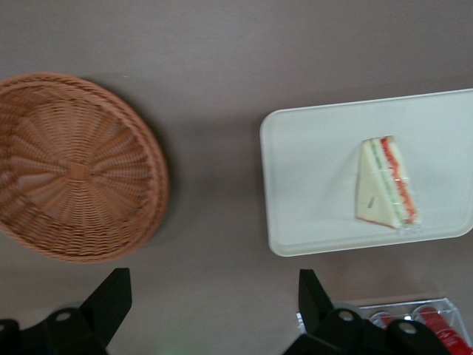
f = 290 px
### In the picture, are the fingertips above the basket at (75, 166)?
No

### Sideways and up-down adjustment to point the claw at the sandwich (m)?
Right: 0.235 metres / up: 0.007 metres

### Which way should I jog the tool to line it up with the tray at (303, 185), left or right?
Right

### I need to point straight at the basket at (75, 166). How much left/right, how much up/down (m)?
Left: 0.246 metres / up: 0.027 metres

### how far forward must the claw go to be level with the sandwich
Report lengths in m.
0.265 metres

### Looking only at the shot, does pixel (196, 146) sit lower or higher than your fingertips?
Higher

